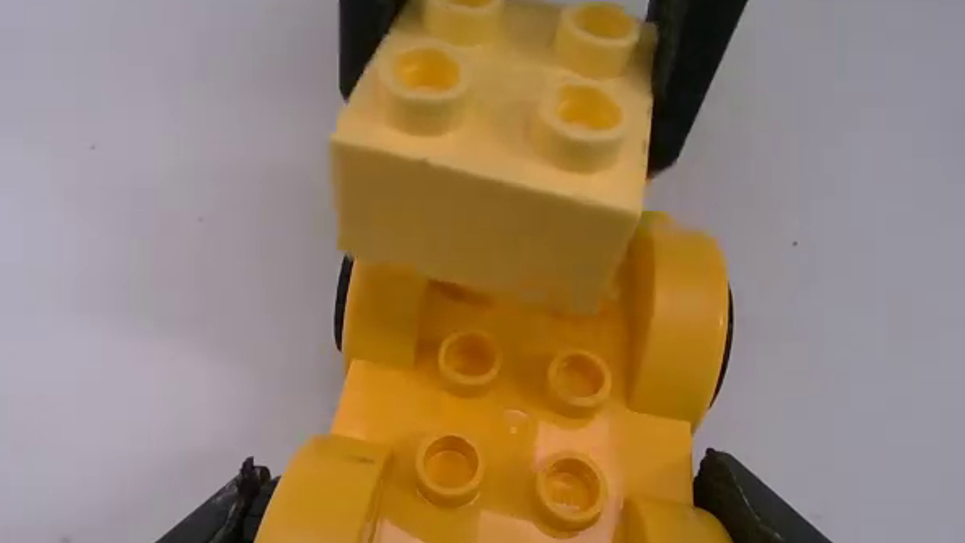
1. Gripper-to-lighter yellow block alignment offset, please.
Right by 0.3 cm, up by 5.5 cm.
